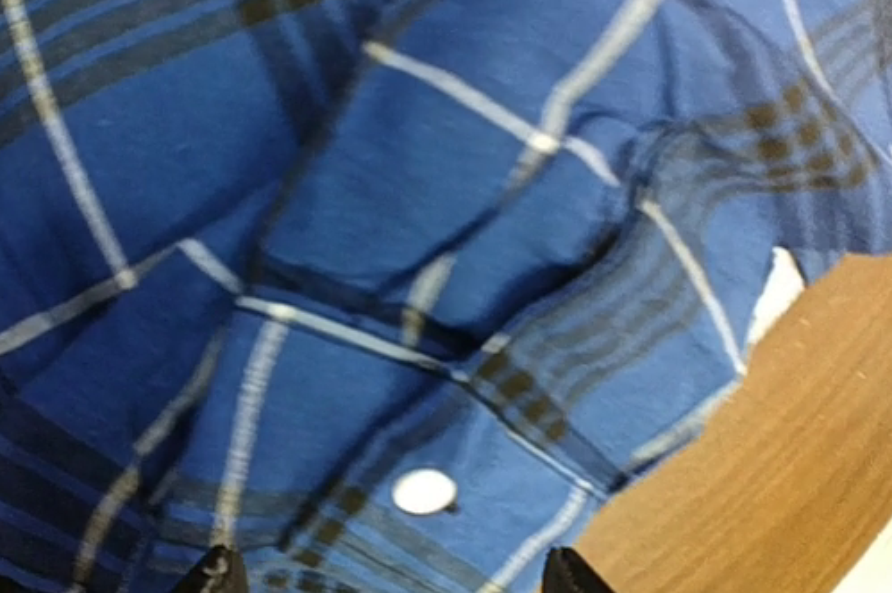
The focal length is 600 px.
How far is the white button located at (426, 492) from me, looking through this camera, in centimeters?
Its depth is about 11.9 cm.
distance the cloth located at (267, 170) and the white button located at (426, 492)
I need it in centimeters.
They're about 7.3 cm apart.
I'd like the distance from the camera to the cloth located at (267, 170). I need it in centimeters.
Somewhere near 11.7 cm.
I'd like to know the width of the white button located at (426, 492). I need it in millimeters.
About 13 mm, judging by the image.
